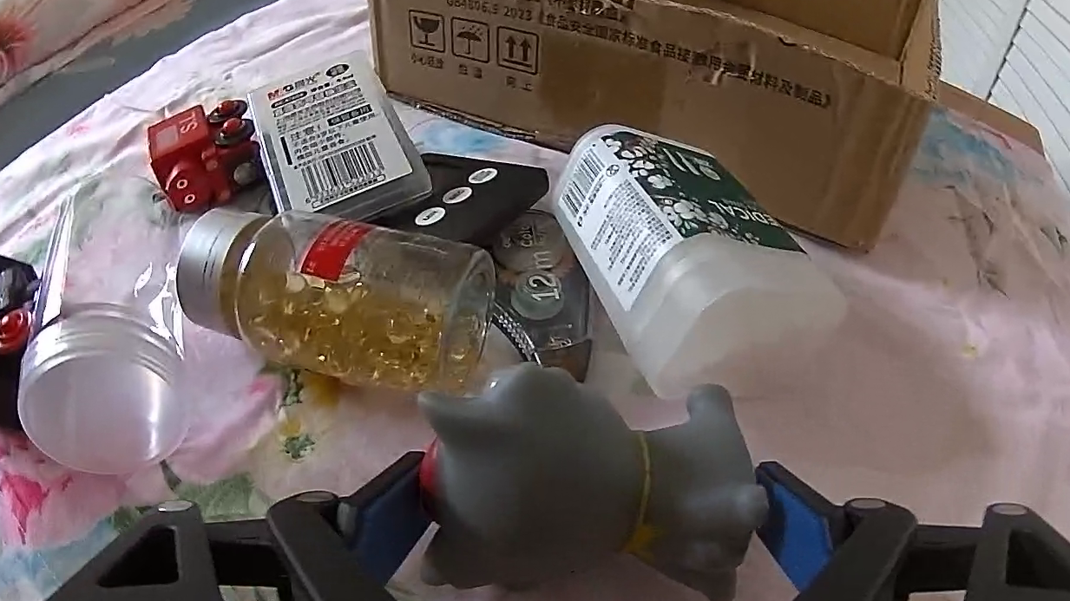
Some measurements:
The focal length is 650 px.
[request] Would taping a card over the left half of the image leave the white bottle at pixel (705, 289) mostly uncovered?
(a) no
(b) yes
[reply] b
[request] Between saying the cardboard box at pixel (788, 57) is on the photo's right and saying it is on the photo's left, which is accurate, the second or the first?
(a) the first
(b) the second
[reply] a
[request] Would shifting the grey soft toy at pixel (537, 480) to the right, in the camera's view, reduce its clearance from the white bottle at pixel (705, 289)?
(a) yes
(b) no
[reply] a
